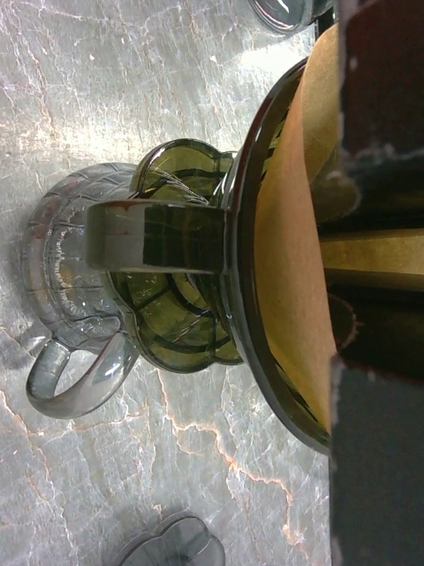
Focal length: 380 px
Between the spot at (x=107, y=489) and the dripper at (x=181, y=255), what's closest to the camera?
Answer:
Looks like the dripper at (x=181, y=255).
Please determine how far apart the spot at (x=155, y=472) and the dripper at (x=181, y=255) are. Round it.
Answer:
About 23 cm.
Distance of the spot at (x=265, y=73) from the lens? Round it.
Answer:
Approximately 30 cm.
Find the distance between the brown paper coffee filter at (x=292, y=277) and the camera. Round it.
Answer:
The brown paper coffee filter at (x=292, y=277) sits about 8 cm away.
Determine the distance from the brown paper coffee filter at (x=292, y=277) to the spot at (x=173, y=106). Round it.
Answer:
It's about 22 cm.
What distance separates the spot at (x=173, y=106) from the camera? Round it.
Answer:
Looks like 25 cm.
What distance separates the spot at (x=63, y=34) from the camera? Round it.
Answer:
Close to 21 cm.
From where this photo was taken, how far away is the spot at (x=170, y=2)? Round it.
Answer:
It's about 25 cm away.
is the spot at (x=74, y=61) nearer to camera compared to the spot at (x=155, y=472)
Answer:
yes
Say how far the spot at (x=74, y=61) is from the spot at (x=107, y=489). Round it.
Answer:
roughly 26 cm
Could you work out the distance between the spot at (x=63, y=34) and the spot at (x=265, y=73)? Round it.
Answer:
Straight line: 17 cm.
